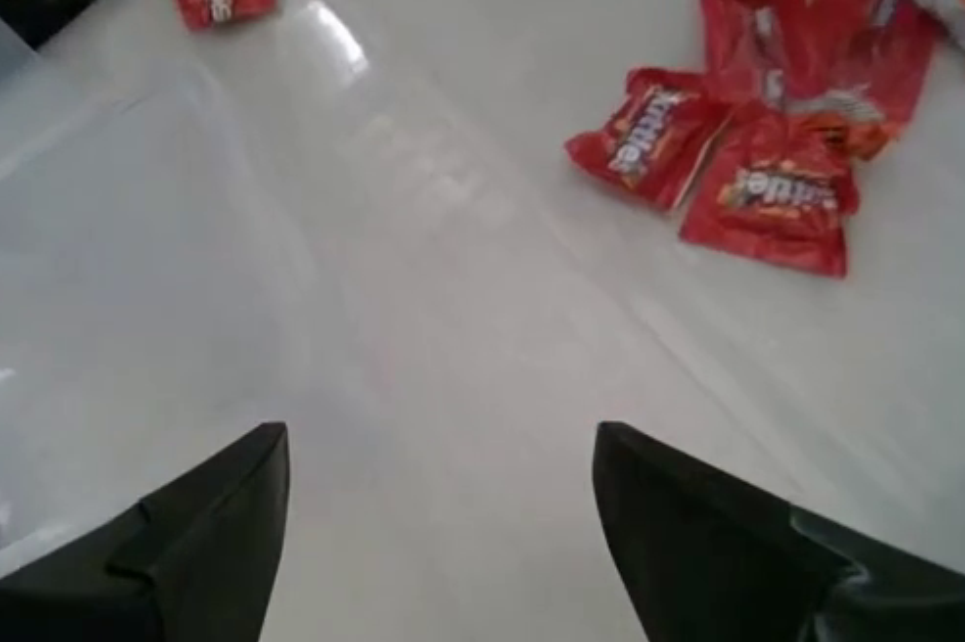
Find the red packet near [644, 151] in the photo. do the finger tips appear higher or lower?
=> Lower.
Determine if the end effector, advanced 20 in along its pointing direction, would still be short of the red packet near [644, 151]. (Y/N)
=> N.
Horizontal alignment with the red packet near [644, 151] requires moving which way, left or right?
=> Right.
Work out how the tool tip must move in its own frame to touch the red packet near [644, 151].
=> 4.8 in to the right, 1.3 in up, 10.0 in forward.
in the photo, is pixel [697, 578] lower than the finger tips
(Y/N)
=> Y.
